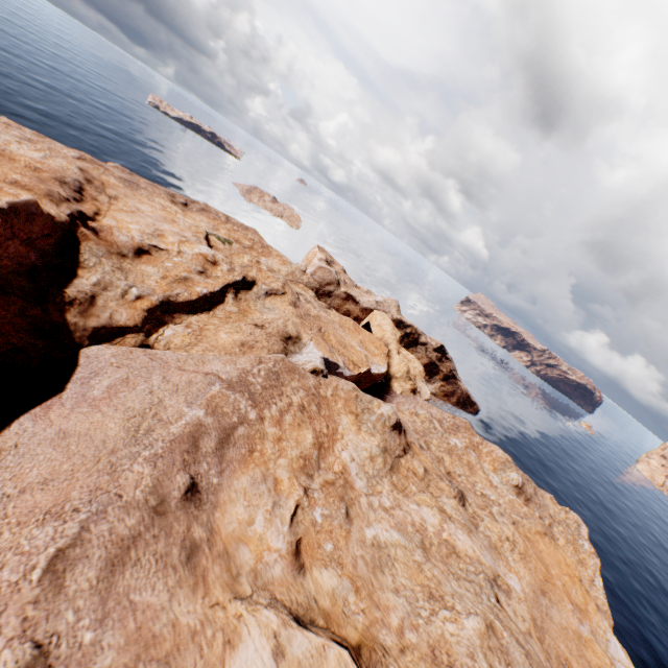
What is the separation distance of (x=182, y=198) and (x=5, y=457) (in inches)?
1959

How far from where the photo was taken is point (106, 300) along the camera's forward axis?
24.7 metres

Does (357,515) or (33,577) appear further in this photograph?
(357,515)

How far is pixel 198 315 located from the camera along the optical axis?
102 ft

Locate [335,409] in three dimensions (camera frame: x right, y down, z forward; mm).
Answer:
(134, 6478, 28594)

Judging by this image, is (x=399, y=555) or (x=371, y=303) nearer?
(x=399, y=555)

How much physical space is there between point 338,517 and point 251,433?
747cm

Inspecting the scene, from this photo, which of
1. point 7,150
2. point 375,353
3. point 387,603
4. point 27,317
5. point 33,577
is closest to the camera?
point 33,577

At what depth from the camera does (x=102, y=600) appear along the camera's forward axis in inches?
426

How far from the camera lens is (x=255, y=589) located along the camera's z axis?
14.4 metres

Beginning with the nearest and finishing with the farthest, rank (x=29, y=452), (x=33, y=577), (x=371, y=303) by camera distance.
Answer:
(x=33, y=577) < (x=29, y=452) < (x=371, y=303)

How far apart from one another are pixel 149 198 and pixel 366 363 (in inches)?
1358

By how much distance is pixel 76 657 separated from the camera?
955 centimetres

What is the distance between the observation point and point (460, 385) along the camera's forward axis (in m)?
77.0

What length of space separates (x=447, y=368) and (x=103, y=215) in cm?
6731

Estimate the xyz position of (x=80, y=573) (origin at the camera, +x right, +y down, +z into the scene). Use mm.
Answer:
(-8354, 7906, 11023)

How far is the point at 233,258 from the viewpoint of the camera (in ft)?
137

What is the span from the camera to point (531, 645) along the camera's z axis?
64.2 feet

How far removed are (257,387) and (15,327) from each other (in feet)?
44.5

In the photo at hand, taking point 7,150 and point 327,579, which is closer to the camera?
point 327,579

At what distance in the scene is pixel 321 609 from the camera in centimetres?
1543

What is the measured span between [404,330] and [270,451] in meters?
54.2

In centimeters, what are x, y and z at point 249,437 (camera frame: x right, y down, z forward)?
(-502, 620, 1994)
